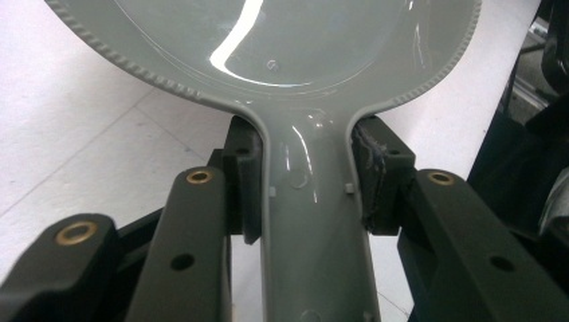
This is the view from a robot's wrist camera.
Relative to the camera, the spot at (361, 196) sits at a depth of 8.9 cm.
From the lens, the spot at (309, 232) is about 8.5 cm away.
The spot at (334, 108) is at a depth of 10.2 cm.
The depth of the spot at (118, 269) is 6.1 cm.
